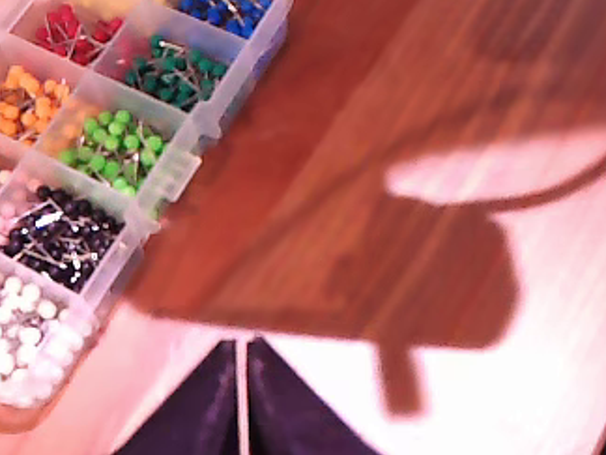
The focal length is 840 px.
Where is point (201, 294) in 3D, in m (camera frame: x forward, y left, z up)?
(0.198, 0.024, -0.016)

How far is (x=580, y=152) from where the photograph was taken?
21.3cm

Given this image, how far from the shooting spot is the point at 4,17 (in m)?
0.217

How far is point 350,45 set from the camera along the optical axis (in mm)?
226

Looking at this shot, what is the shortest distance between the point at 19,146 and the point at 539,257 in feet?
0.409

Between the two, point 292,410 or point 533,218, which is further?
point 533,218

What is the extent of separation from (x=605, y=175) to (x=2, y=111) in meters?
0.149

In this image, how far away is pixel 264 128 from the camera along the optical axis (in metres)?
0.216

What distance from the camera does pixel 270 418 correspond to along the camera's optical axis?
0.104 meters

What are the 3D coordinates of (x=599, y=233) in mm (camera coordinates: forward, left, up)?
(205, -68, -1)

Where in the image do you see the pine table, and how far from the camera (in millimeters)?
(500, 152), 213 millimeters

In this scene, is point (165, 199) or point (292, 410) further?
point (165, 199)

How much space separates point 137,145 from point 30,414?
6.7 cm

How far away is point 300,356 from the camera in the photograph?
192 mm

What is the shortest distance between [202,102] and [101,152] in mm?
28

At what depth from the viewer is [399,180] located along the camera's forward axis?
210 millimetres

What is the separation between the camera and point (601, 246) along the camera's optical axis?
0.667 feet

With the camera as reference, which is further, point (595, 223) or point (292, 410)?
point (595, 223)

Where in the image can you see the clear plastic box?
(72, 152)
